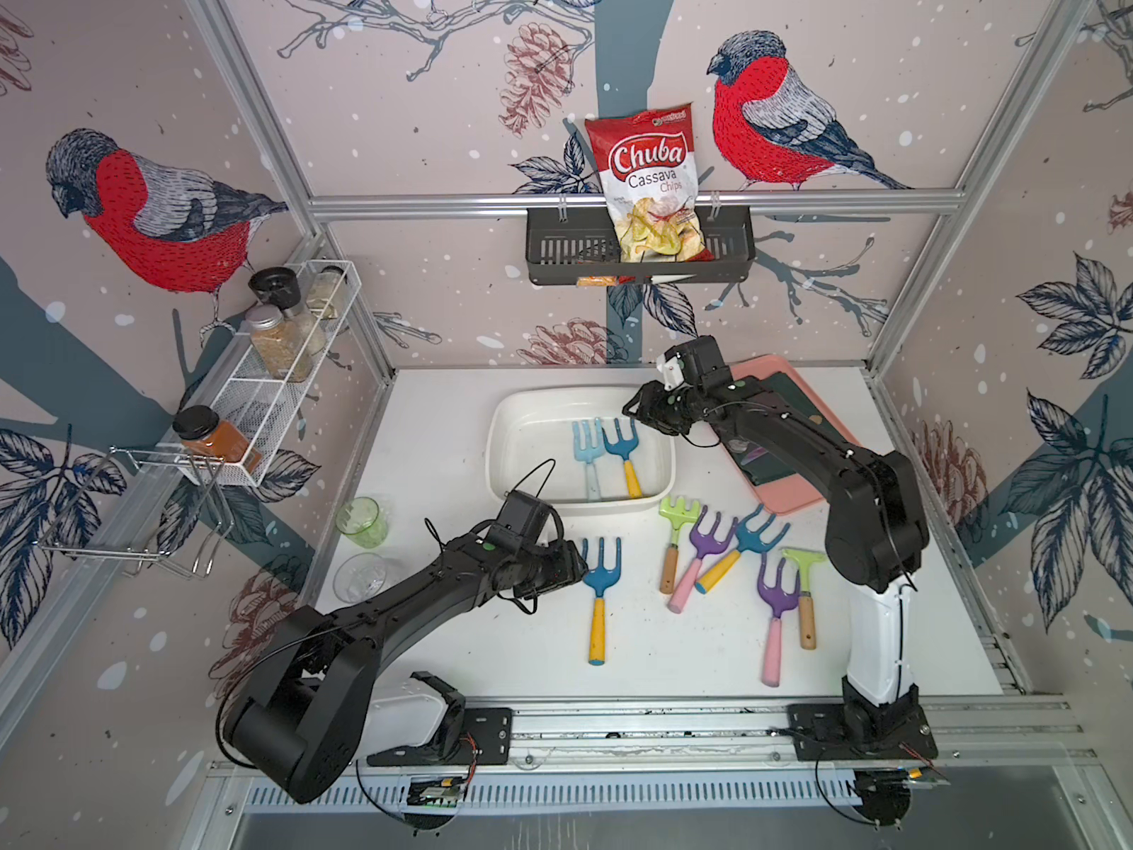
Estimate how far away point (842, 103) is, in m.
0.85
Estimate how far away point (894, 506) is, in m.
0.58
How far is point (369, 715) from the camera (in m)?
0.45
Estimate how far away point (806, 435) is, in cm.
61.1
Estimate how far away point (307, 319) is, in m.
0.80
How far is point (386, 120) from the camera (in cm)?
86.9
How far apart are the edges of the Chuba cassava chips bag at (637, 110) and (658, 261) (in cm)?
24.1
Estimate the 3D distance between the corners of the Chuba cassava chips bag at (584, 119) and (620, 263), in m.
0.23
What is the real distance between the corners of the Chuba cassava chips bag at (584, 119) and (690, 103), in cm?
18.1
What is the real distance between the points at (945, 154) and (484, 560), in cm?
102.1
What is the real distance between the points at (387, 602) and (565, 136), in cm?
78.0
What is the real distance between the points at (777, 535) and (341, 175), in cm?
102.6
